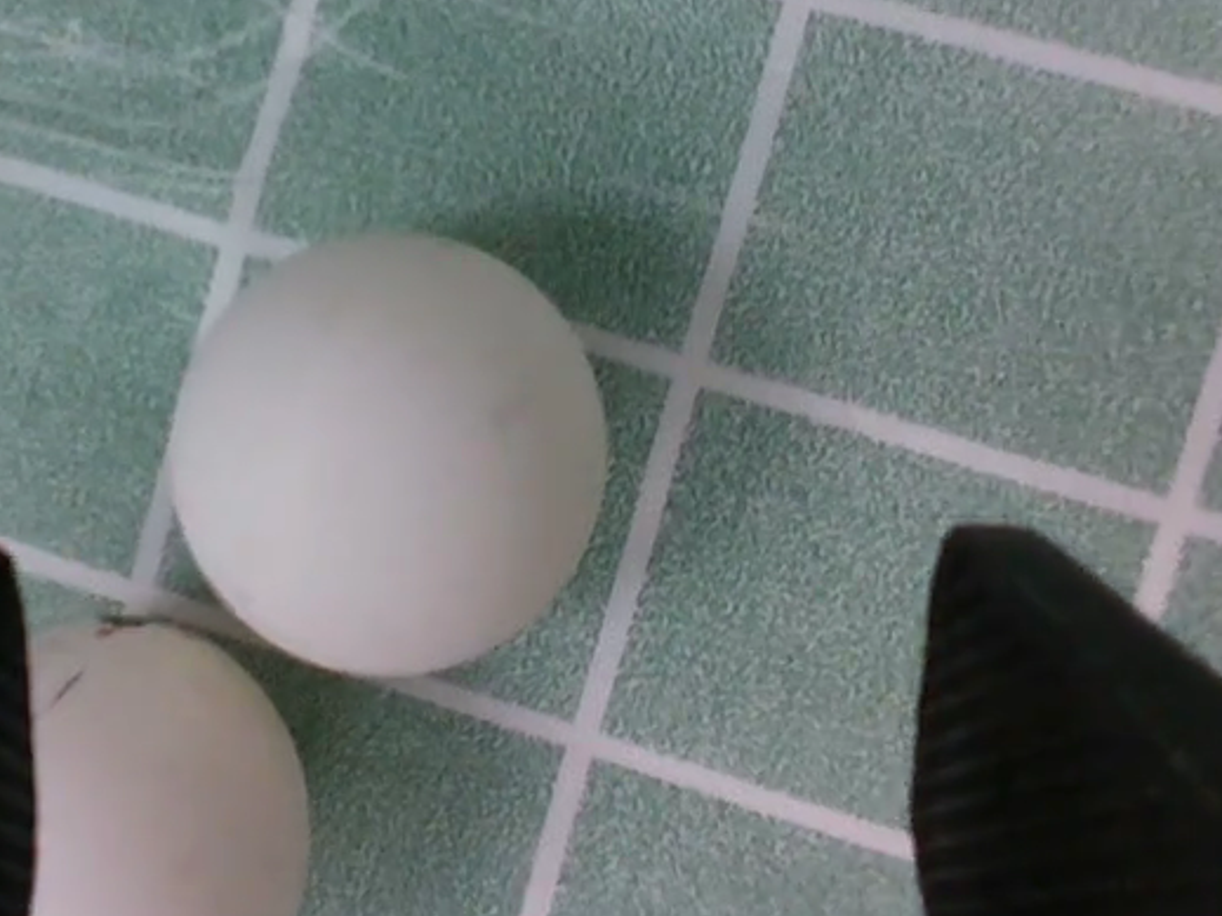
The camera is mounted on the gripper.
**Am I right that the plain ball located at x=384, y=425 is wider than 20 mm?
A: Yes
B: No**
A

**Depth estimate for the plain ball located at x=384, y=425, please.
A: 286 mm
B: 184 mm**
B

